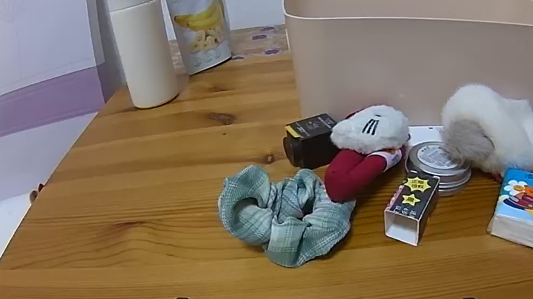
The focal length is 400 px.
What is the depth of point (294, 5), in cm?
42.4
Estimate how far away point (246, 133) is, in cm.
39.2
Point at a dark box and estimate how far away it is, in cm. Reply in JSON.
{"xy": [309, 140], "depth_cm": 31.9}
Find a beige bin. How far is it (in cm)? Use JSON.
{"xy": [427, 54], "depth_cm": 30.5}
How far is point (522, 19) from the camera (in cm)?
42.1
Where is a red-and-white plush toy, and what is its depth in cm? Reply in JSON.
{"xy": [366, 151], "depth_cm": 29.1}
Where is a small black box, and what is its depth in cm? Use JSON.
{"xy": [411, 207], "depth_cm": 25.8}
